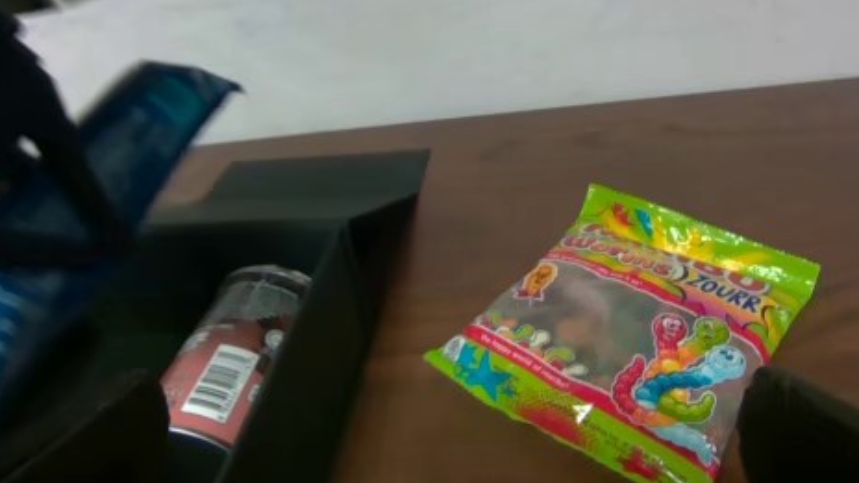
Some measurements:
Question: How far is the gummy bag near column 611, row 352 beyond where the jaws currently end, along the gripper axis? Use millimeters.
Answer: About 159 mm.

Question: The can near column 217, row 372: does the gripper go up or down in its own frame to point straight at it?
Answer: Down.

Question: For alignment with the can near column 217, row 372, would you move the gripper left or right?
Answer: Left.

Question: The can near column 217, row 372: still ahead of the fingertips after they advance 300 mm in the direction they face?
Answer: Nope.

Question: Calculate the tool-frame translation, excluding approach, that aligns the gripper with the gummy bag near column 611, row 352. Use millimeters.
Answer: Right 79 mm; down 117 mm.

